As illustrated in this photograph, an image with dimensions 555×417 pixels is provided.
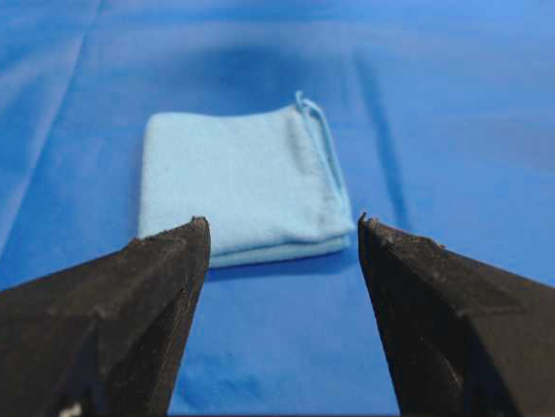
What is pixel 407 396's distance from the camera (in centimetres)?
13.1

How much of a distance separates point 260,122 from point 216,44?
155mm

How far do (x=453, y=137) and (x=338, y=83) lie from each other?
11.8 cm

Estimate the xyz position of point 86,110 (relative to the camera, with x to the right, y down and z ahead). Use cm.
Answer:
(-16.7, -8.6, 52.6)

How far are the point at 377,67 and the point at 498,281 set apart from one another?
1.614ft

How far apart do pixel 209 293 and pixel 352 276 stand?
9.4 cm

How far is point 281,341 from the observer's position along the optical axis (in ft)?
1.19

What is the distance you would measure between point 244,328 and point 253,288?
0.100ft

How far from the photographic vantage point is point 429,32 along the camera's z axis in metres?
0.61

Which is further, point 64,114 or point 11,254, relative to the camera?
point 64,114

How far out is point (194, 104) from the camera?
53.0 centimetres

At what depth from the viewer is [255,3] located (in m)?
0.66

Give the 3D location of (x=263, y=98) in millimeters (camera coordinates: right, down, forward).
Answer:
(-12, -96, 534)

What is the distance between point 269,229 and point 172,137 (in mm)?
121

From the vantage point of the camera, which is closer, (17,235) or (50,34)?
(17,235)

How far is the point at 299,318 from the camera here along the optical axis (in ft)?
1.23

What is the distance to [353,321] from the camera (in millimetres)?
373

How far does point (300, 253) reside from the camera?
0.41 meters

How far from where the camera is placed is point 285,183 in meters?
0.44

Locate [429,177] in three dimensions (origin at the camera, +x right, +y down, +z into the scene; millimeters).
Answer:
(115, -23, 459)

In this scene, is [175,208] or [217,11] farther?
[217,11]
